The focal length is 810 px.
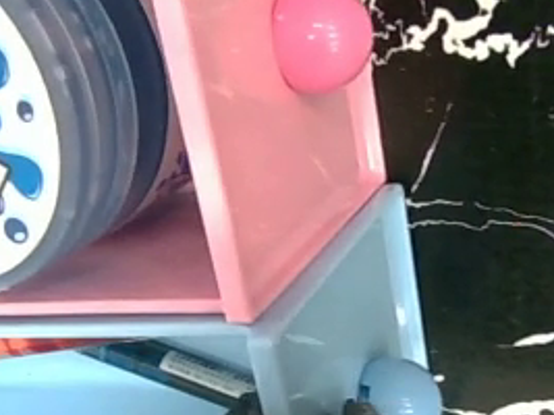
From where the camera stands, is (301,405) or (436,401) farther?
(436,401)

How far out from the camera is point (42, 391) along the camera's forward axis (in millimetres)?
252

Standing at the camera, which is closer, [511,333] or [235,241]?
[235,241]

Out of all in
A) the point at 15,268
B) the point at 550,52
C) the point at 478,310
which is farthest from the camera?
the point at 478,310

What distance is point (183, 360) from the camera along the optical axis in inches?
8.70

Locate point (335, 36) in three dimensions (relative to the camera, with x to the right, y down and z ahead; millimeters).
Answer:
(10, -29, 142)

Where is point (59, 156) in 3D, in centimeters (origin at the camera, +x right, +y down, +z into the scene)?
(-3.4, -0.8, 13.2)

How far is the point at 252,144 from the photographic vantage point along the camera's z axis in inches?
5.15

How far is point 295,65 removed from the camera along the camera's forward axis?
14.3 centimetres

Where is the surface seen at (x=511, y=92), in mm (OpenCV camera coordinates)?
(50, -24, 173)

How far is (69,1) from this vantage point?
0.135 m

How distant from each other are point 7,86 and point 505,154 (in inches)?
4.03

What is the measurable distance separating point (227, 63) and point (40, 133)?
32 mm

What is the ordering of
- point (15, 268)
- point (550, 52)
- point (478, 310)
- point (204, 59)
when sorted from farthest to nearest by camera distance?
point (478, 310) → point (550, 52) → point (15, 268) → point (204, 59)

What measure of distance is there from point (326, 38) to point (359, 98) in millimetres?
40

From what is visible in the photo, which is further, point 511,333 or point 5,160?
point 511,333

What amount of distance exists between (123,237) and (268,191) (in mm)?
48

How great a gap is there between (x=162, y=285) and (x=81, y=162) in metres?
0.024

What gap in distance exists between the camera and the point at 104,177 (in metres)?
0.140

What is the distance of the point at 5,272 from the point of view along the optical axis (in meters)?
0.144

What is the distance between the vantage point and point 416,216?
189 mm

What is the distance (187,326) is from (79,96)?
0.040m

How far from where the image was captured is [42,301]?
0.475 feet
